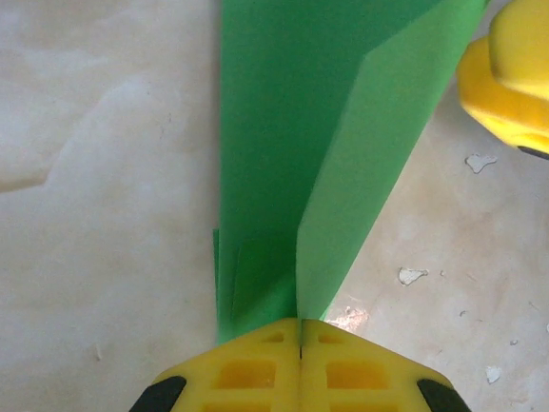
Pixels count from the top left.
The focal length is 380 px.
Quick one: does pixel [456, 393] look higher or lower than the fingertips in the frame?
Lower.
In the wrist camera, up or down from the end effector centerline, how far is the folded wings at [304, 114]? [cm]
4.9 centimeters up.
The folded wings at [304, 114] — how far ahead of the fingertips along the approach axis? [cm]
3.2 centimeters.
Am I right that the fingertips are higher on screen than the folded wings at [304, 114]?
No.
